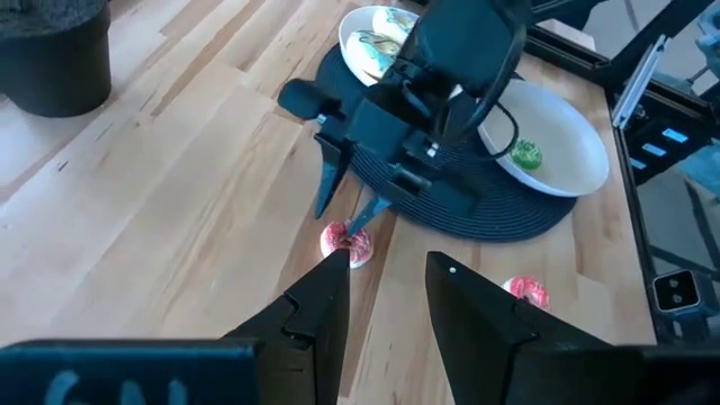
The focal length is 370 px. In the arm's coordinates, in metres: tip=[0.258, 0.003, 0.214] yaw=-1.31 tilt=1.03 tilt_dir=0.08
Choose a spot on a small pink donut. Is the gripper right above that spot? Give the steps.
Small pink donut: pixel (333, 236)
Where the gripper would land: (297, 398)
Error right in the picture: about 0.015 m
Error up in the picture: about 0.130 m
Picture right, in the arm's axes = (cos(yaw), sin(yaw)) = (cos(-1.31), sin(-1.31)) = (0.258, -0.966)
Picture up, in the arm's axes = (-sin(yaw), cos(yaw)) = (0.966, 0.258)
Move = error right * picture right + error up * picture up = 0.015 * (0.258, -0.966) + 0.130 * (0.966, 0.258) = (0.129, 0.019) m
Target = tip + move = (0.258, 0.003) + (0.129, 0.019) = (0.387, 0.022) m
Length of the move = sqrt(0.129^2 + 0.019^2) = 0.130 m
Lined up (within 0.02 m)? 0.130 >= 0.02, so no
